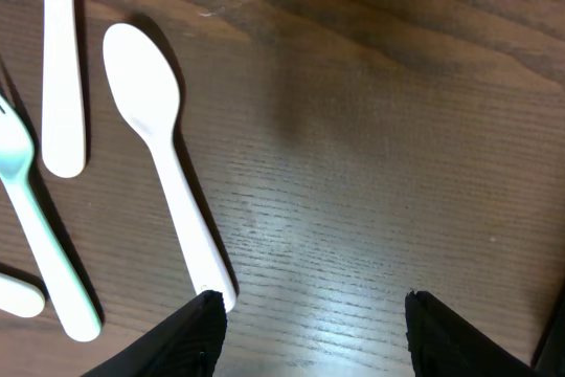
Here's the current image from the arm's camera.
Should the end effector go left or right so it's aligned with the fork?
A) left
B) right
A
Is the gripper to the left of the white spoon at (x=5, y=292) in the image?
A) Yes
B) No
B
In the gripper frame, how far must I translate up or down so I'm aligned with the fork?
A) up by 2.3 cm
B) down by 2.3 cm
A
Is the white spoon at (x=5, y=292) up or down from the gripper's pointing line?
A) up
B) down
B
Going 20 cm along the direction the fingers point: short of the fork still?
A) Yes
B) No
B
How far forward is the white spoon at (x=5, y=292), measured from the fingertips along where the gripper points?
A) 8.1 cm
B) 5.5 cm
A
